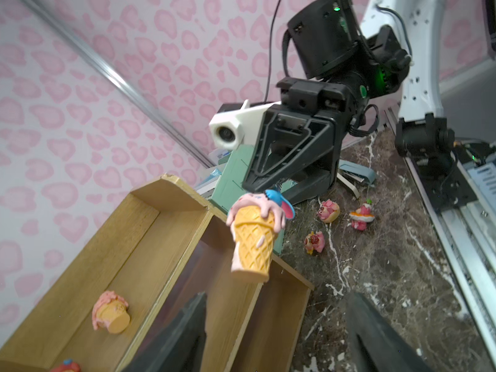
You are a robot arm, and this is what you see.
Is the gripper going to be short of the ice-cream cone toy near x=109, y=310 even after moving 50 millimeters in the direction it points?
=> Yes.
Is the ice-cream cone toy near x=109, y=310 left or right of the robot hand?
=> Hmm, left.
